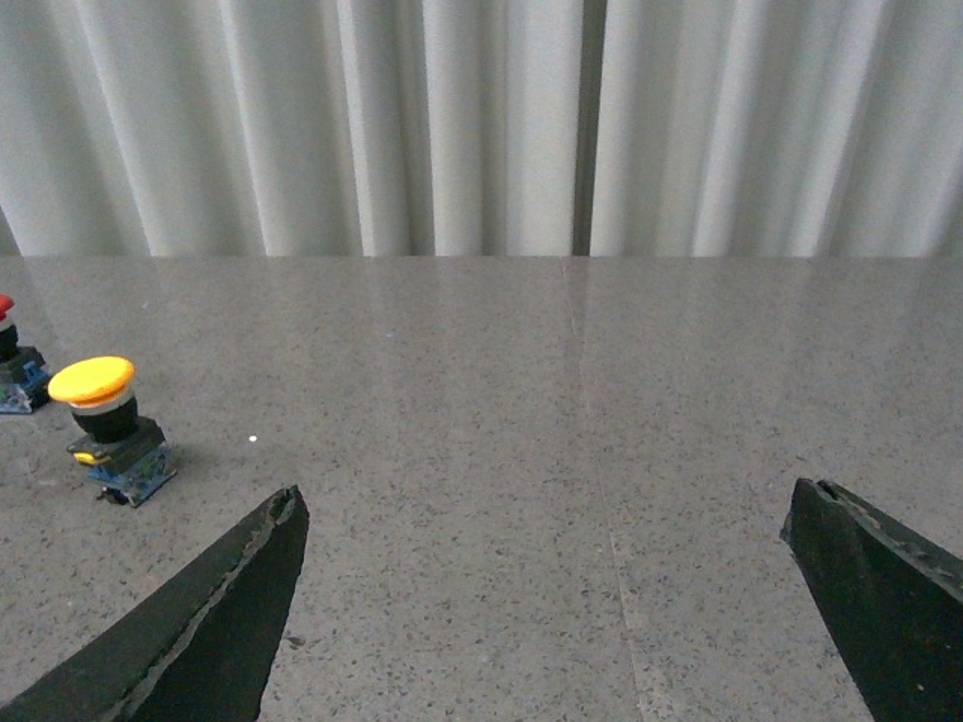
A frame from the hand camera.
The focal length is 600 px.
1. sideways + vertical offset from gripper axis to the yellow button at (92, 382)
It's 0.201 m left and 0.084 m down.
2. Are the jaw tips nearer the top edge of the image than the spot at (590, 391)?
No.
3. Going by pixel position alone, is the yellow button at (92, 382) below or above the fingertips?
The yellow button at (92, 382) appears above the fingertips in the frame.
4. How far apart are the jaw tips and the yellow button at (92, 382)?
0.279 m, roughly.
